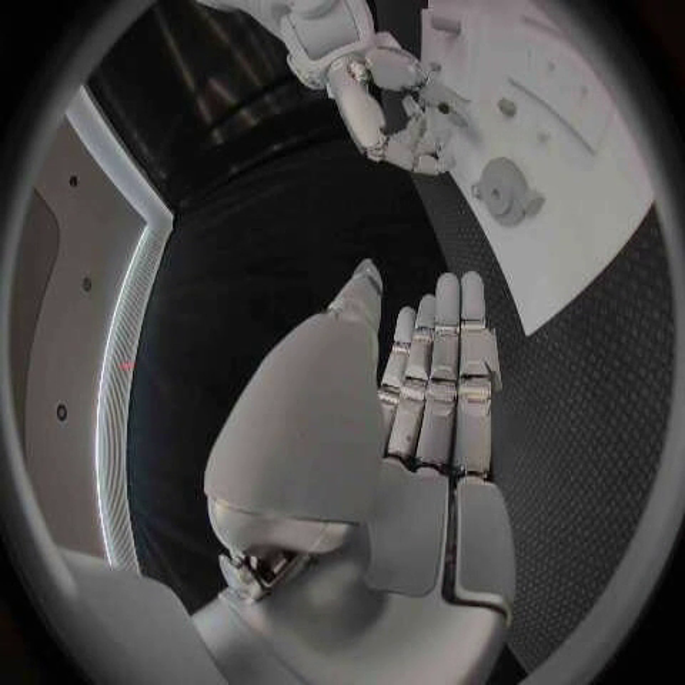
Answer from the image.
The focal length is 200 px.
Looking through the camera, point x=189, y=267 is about 1.043 m away.
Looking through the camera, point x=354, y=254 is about 0.751 m away.
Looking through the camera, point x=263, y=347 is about 0.711 m away.
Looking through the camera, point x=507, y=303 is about 0.190 m away.
